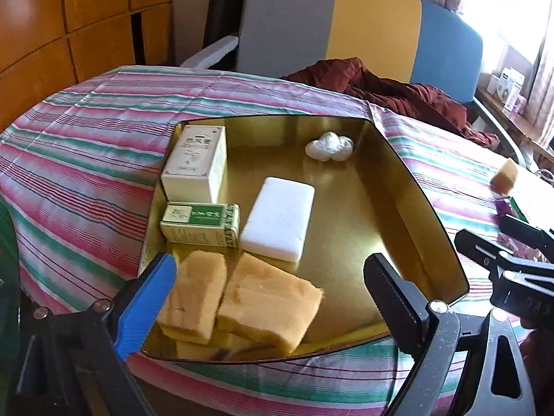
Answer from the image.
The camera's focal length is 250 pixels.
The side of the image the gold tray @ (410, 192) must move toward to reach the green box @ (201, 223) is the left.
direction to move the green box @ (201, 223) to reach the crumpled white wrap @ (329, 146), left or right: right
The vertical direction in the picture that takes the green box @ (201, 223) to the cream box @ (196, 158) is up.
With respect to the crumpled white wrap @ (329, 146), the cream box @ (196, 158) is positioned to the left in the frame.
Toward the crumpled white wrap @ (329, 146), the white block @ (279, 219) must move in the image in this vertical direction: up.
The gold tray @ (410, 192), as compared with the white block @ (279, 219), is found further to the right in the image.
